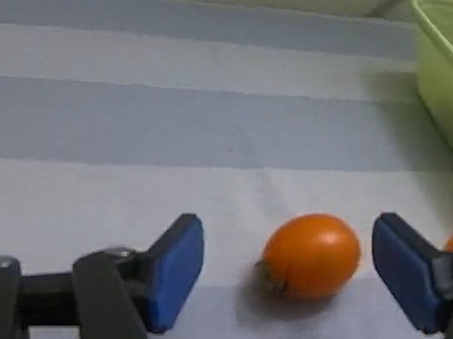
Before I do anything, I need to know how wide the orange tomato at <313, 252> is. A rough figure will do.
roughly 32 mm
How far off is the orange tomato at <313, 252> from whoever took this picture? A rough figure will do.
roughly 175 mm
